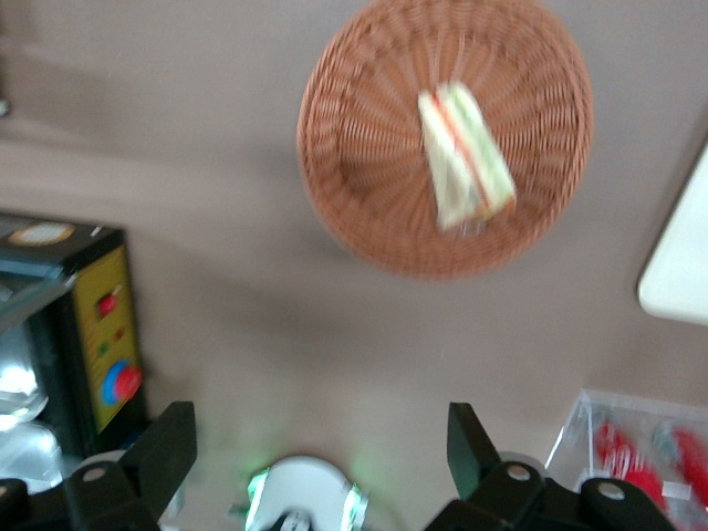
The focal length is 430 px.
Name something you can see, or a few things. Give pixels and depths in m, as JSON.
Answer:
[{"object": "round reddish-brown basket", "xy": [354, 166], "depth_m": 0.494}, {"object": "cream tray", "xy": [677, 278], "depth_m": 0.512}, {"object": "sandwich", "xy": [465, 155], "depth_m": 0.397}, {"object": "black control box", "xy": [90, 333], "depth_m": 0.498}]

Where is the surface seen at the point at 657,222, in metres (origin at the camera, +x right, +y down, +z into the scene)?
(0.350, -0.056, 0.496)

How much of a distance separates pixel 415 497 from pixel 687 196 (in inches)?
22.57

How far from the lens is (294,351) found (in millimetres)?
603

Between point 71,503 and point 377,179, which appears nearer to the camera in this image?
point 71,503

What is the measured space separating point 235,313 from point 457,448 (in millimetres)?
495

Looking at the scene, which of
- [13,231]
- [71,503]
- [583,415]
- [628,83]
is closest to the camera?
[71,503]

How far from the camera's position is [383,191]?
19.72 inches

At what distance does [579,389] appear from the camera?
593 millimetres

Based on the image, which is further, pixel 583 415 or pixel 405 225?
pixel 583 415

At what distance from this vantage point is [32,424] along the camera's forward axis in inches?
21.40

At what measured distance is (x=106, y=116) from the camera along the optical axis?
49.5 cm

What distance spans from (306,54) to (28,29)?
30.5 cm

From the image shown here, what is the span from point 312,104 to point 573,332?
43.1cm

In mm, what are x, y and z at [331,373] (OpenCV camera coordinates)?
(-37, 146, 613)

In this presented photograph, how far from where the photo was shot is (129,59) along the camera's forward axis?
1.542 feet

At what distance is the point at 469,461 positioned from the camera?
0.118 metres

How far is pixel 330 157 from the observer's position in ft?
1.583
